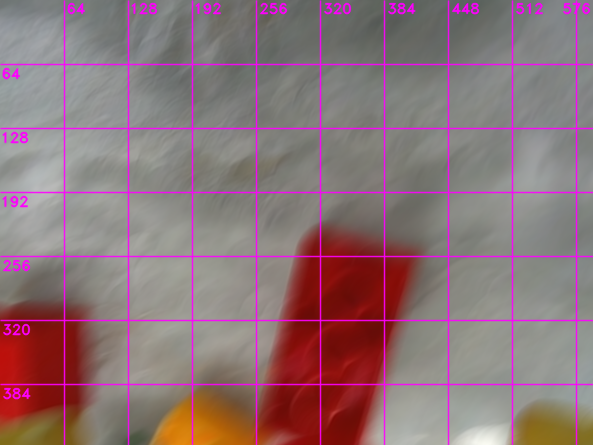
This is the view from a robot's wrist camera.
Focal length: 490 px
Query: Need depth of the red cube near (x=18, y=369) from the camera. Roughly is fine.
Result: 15 centimetres.
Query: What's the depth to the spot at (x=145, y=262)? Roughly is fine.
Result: 18 centimetres.
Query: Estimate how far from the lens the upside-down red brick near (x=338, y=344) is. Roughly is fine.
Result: 15 centimetres.
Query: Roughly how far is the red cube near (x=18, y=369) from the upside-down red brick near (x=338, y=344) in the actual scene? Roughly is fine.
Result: 10 centimetres.
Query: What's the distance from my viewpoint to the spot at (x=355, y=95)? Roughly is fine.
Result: 16 centimetres.
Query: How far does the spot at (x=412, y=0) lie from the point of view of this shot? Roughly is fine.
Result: 15 centimetres.
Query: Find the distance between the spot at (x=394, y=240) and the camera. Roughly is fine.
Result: 16 centimetres.
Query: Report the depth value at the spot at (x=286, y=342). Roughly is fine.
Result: 14 centimetres.
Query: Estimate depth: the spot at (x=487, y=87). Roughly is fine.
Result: 15 centimetres.
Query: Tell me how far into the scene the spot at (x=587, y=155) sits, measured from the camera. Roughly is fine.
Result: 14 centimetres.
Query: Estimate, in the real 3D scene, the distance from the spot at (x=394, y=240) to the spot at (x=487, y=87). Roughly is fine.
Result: 5 centimetres.
